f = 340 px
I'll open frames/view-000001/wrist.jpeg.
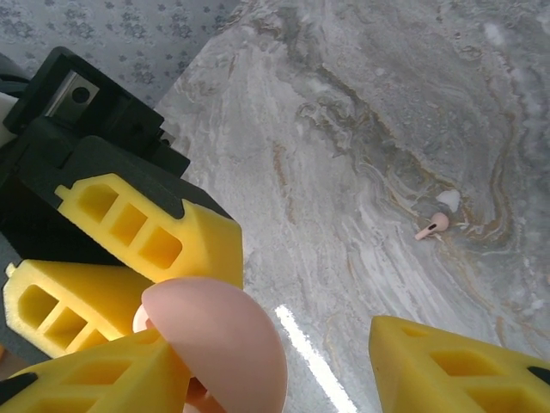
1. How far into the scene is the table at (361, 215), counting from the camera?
0.348 m
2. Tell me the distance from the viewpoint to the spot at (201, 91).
0.581 m
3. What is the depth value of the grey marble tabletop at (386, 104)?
0.375 m
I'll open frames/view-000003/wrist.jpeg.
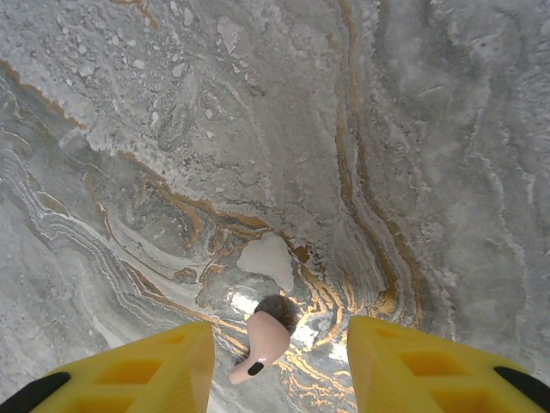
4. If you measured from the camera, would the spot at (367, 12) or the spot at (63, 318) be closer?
The spot at (367, 12)
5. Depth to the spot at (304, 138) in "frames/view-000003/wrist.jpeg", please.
0.107 m
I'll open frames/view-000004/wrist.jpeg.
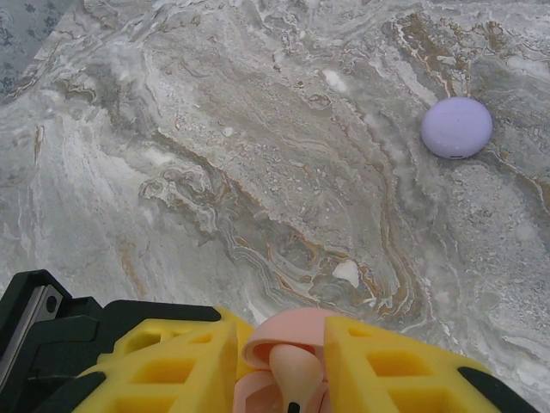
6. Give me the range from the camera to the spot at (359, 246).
0.266 m
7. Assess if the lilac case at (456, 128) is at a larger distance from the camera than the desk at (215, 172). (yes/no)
No
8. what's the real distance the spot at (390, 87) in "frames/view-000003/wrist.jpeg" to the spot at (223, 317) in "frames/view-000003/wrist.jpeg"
0.097 m
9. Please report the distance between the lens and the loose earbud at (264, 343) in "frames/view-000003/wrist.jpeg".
0.110 m
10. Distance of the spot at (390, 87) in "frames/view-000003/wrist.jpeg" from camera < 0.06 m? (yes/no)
No
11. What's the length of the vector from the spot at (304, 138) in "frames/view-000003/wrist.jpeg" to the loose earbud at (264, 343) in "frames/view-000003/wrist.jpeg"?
0.068 m
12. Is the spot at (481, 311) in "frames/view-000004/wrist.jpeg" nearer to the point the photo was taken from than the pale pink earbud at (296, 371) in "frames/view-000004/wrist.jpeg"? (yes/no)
No
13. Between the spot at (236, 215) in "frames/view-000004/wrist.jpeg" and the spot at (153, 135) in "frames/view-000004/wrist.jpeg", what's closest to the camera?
The spot at (236, 215) in "frames/view-000004/wrist.jpeg"
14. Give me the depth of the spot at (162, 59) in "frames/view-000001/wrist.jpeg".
0.656 m
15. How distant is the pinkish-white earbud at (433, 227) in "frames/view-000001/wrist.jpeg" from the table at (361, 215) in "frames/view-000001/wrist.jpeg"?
0.073 m
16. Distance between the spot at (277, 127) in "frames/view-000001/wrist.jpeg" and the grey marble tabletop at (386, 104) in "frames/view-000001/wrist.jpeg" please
0.146 m
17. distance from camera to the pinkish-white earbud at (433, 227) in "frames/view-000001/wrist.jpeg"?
0.297 m
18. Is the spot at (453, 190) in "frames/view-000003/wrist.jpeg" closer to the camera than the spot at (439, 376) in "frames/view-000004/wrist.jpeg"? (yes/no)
No
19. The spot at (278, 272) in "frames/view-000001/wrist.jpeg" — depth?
0.379 m
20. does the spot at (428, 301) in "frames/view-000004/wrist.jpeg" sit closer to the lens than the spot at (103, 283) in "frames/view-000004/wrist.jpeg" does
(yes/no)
Yes
